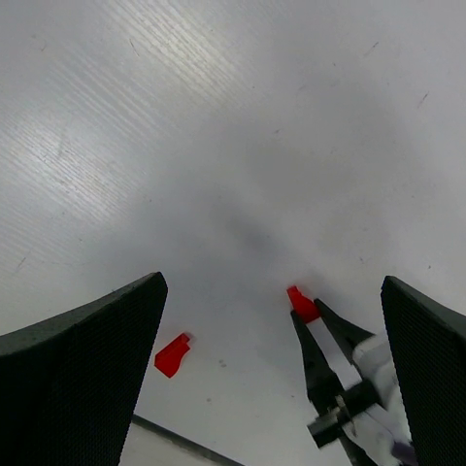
How much does the wrist need to advance for the fingertips to be even with the smaller red lego seen at x=168, y=358? Reply in plain English. -> 3.9cm in the pointing direction.
Left or right: which way must the jaws travel to line up with the smaller red lego seen at x=168, y=358? Reply in plain English. -> That's left.
